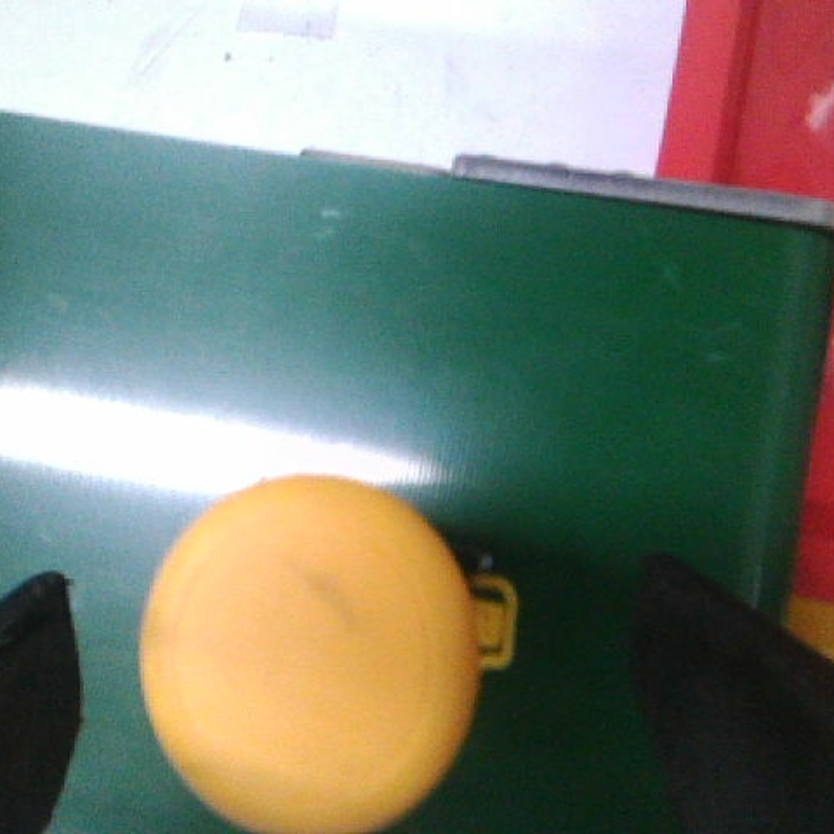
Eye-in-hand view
The gap between the jaw tips and the red tray located at (763, 117) is about 20.1 cm.
The left-right offset of the yellow button located at (311, 659) with respect to the end effector is 0.7 cm left.
Along the camera's viewing axis, the yellow button located at (311, 659) is 9.6 cm out.
